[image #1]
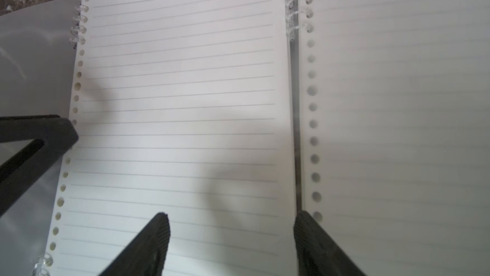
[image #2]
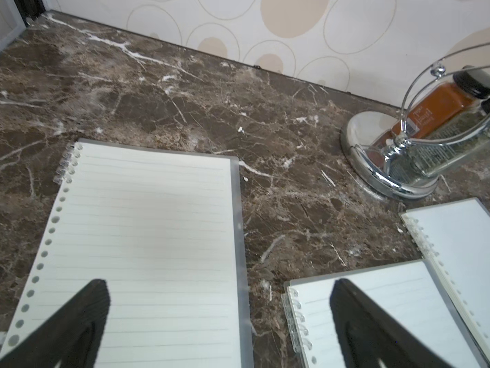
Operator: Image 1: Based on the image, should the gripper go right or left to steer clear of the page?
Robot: left
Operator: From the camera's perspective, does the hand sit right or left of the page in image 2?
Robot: left
